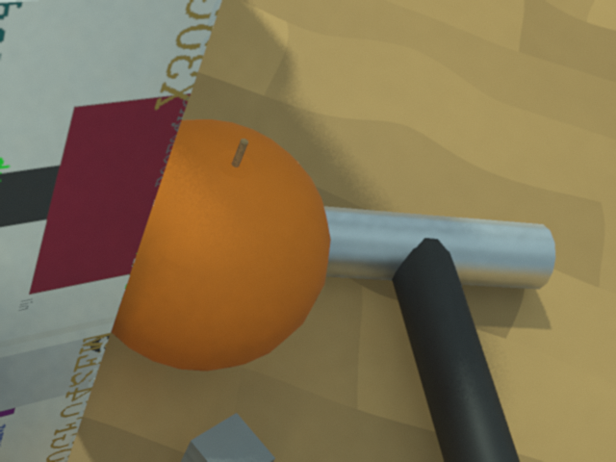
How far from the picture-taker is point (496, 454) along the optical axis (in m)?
0.385

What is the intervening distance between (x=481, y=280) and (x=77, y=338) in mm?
202

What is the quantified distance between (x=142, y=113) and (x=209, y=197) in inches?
4.20

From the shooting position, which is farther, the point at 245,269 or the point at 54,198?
the point at 245,269

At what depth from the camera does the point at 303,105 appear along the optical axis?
1.678 ft

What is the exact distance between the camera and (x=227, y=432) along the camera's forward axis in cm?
36.4

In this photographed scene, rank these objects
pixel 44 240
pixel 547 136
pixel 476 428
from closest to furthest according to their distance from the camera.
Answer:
pixel 44 240, pixel 476 428, pixel 547 136

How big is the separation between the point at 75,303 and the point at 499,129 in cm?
30.3

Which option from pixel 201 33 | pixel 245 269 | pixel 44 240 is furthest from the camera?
pixel 245 269

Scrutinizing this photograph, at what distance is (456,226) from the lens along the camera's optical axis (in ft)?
1.480

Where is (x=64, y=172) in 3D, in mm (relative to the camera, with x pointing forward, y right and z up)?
(247, -52, 12)

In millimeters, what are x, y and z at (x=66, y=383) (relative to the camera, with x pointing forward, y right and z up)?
(317, -66, -42)

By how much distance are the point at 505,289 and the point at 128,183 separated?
24.9 centimetres

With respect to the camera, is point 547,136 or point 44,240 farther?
point 547,136

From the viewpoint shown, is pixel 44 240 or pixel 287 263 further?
pixel 287 263

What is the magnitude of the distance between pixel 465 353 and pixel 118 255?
0.168 metres

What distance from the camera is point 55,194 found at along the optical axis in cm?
25.2

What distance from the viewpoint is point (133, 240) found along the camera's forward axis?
0.915 feet

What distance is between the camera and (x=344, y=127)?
51.0 centimetres

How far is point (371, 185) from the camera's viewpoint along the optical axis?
1.612ft

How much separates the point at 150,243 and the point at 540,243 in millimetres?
180

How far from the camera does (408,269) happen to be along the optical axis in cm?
43.7

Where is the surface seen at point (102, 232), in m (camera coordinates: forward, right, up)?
(0.270, -0.048, 0.000)
